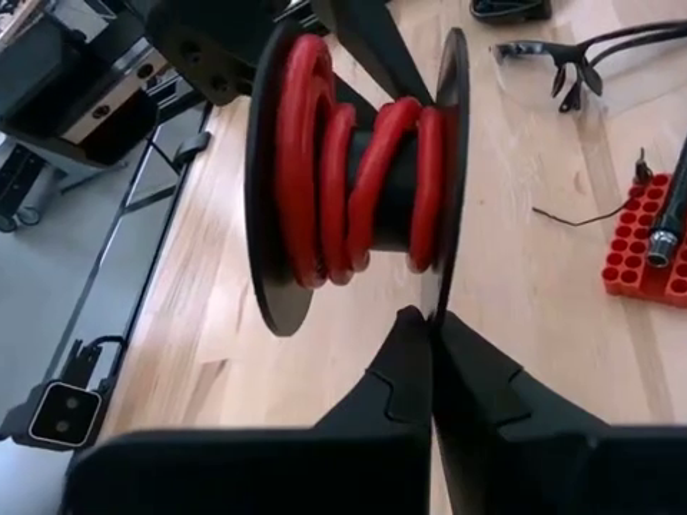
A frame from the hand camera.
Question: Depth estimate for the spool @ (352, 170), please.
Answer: 95 millimetres from the camera.

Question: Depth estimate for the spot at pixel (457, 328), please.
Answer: 90 millimetres from the camera.

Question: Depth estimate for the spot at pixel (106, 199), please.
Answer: 2753 millimetres from the camera.

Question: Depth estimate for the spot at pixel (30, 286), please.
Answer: 2716 millimetres from the camera.

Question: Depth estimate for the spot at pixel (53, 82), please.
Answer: 137 millimetres from the camera.

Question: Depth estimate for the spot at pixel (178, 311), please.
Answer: 425 millimetres from the camera.

